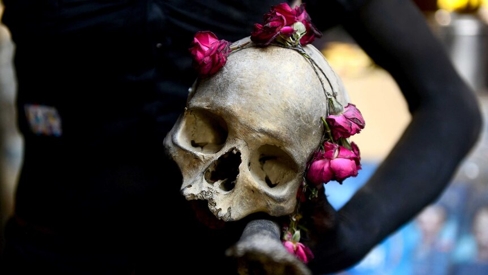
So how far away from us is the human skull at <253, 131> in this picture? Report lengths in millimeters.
717 mm

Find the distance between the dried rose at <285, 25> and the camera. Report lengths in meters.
0.733 m

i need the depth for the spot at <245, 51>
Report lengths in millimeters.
741 mm

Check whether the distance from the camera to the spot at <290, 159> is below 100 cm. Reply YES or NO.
YES

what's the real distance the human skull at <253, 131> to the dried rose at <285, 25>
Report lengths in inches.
3.9 in

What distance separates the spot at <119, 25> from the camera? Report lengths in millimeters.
827 mm

